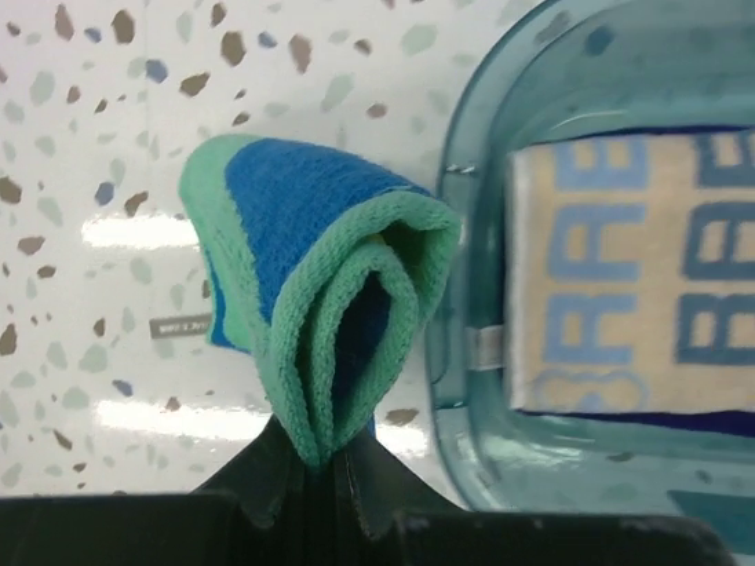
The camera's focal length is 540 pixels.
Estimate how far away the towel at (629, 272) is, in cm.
25.1
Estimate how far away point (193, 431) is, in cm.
35.8
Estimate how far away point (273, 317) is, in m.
0.10
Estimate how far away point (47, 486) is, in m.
0.39
